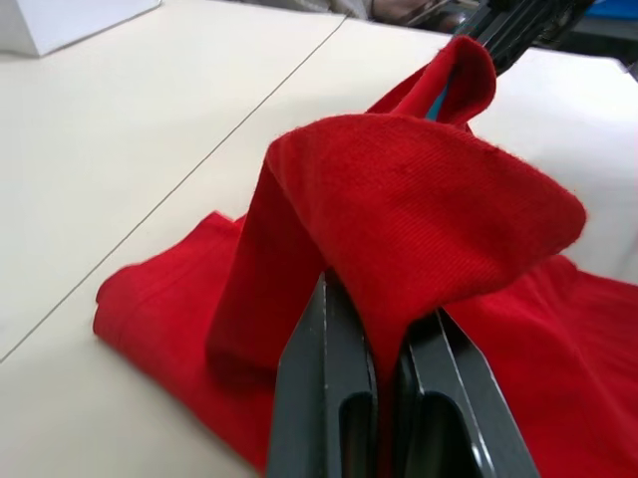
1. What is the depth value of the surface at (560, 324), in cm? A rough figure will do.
It's roughly 18 centimetres from the lens.
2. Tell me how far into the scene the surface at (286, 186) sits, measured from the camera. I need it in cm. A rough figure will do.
Close to 9 centimetres.
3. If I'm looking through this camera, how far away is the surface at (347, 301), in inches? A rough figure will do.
Somewhere near 3 inches.
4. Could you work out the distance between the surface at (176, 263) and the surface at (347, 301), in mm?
approx 159 millimetres
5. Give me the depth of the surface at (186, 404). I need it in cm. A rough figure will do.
I'd estimate 15 centimetres.
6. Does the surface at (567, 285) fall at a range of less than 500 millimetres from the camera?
Yes.
